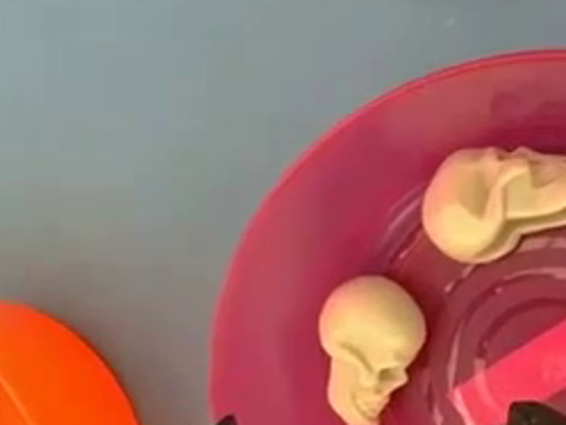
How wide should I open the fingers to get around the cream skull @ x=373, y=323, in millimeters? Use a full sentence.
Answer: The span of the cream skull @ x=373, y=323 from edge to edge is 20 mm.
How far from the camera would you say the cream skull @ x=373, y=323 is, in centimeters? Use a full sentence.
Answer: The cream skull @ x=373, y=323 sits 15.6 cm from the camera.
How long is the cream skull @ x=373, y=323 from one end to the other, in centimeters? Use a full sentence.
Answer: Lengthwise, the cream skull @ x=373, y=323 comes in at around 3.1 cm.
